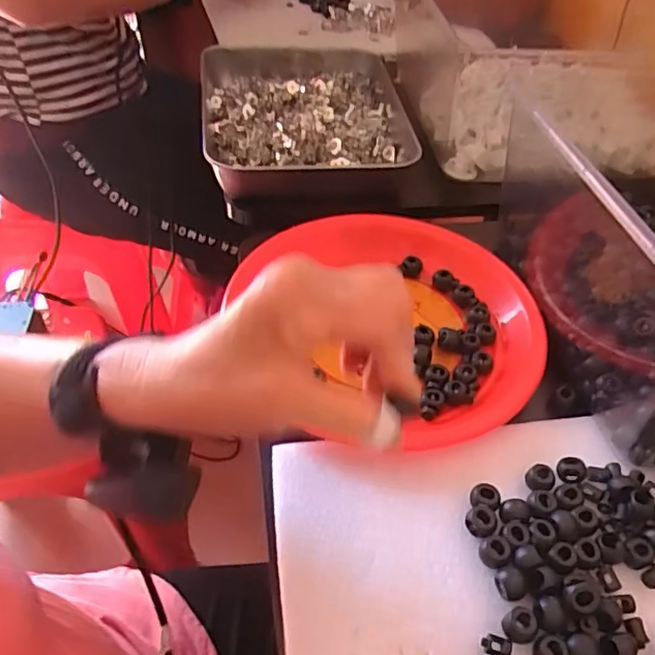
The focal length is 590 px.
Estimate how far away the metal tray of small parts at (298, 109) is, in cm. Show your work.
Edge pixels: (202, 109), (405, 110)
Actual size ≈ 20.8 cm
Size in the image = sqrt((405 - 202)^2 + (110 - 109)^2) = 203 px
Depth = focal length * actual size / size in the image = 590 * 20.8 / 203 = 60.5 cm
